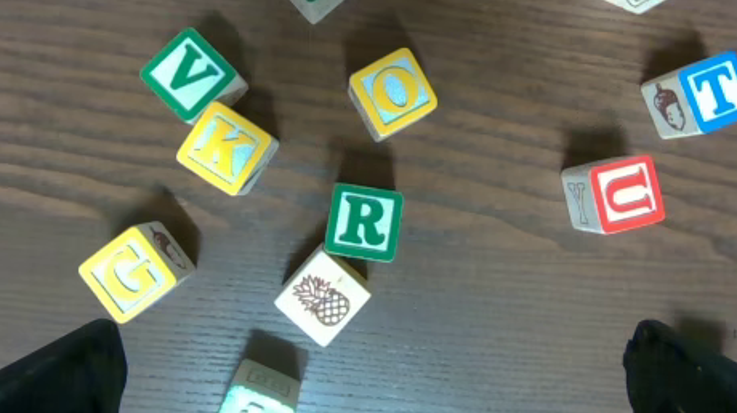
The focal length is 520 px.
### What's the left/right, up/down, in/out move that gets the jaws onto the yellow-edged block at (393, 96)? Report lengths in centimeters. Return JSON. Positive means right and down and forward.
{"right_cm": 1.0, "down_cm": -0.1, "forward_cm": 14.4}

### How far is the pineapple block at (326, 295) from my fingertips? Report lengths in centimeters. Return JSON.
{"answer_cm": 12.6}

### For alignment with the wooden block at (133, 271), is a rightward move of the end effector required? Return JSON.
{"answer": false}

